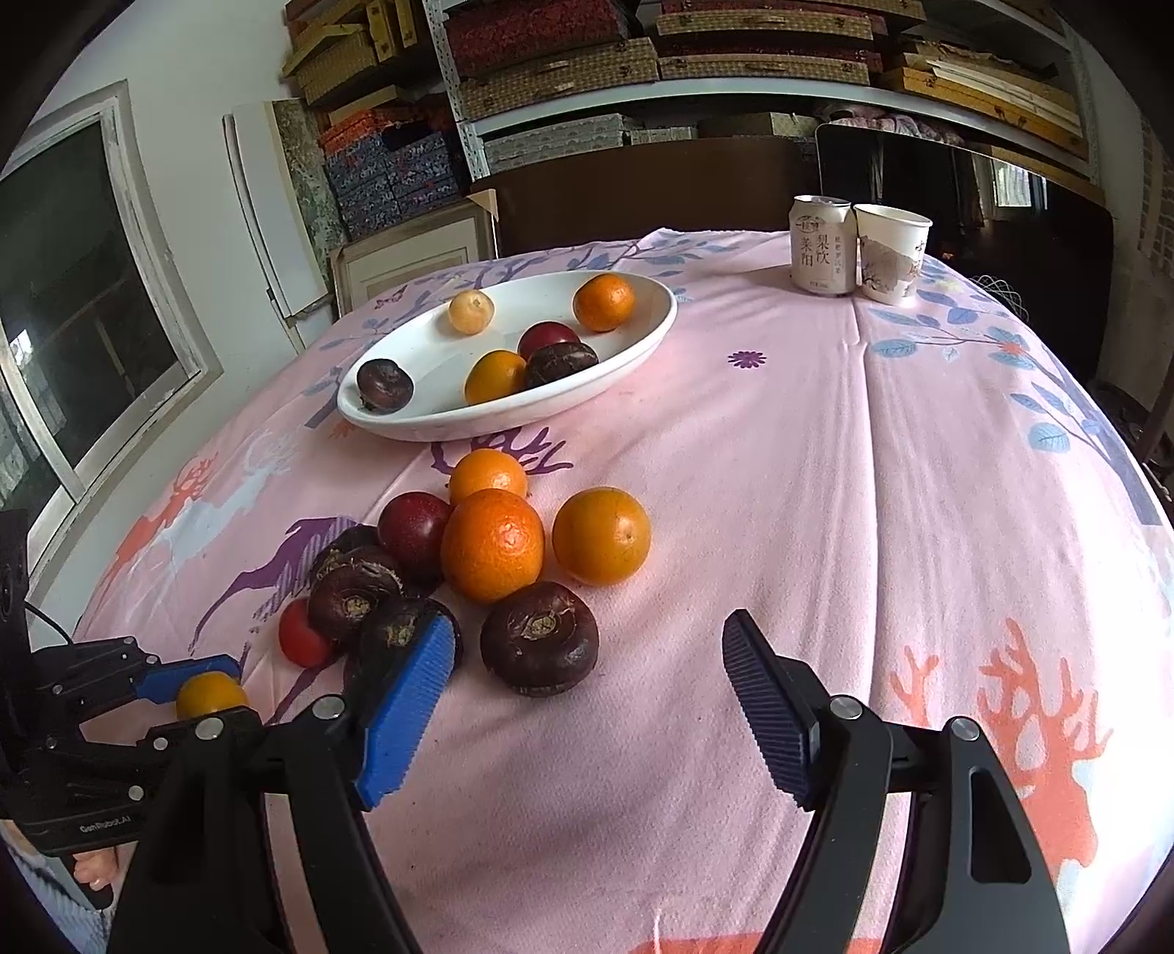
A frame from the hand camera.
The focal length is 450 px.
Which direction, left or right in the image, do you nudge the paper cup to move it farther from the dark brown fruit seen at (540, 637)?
Right.
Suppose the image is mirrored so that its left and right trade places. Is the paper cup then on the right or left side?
Left.
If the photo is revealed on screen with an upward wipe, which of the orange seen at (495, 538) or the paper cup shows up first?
The orange.
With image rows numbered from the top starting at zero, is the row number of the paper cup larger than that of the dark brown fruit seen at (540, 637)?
No.
